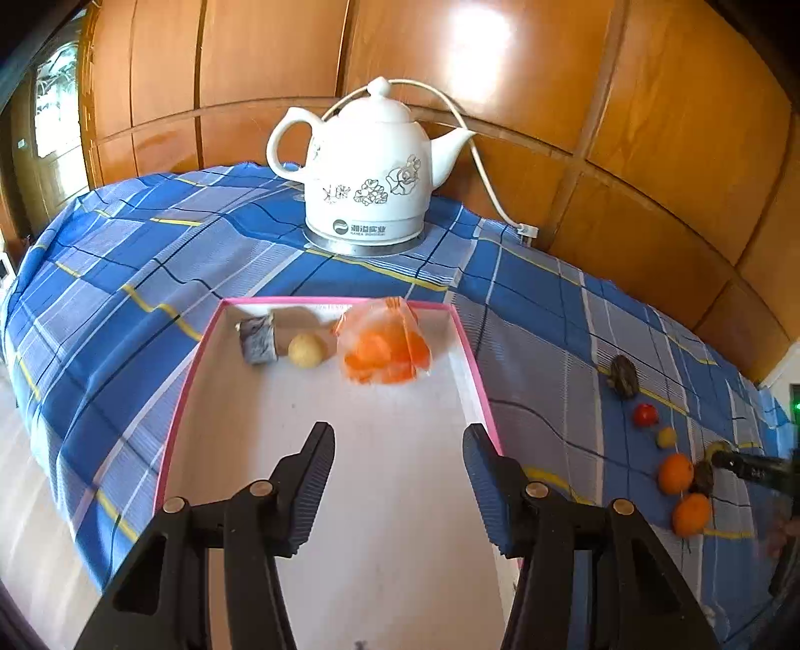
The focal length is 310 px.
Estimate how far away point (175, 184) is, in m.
0.451
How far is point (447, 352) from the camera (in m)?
0.238
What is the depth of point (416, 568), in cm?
13.6
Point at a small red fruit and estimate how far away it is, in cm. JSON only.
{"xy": [645, 416], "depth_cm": 22.1}
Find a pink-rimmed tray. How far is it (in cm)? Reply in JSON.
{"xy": [398, 565], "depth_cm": 13.6}
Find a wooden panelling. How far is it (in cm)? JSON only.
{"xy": [620, 240], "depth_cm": 37.9}
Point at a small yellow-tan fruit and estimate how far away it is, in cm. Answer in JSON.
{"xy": [306, 350], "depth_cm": 20.4}
